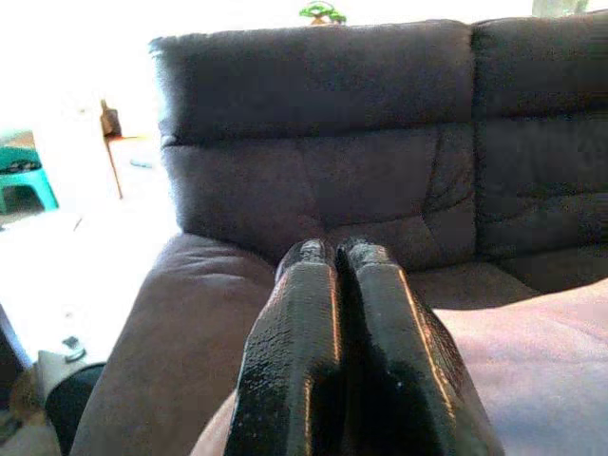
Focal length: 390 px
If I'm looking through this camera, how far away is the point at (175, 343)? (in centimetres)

47.4 centimetres

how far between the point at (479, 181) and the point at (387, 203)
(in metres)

0.240 metres

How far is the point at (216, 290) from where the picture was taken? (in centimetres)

59.8 centimetres

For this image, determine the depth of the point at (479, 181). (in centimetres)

89.1 centimetres

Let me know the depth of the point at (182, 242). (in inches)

29.7 inches

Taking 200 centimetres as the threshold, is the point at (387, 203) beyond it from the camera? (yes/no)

no

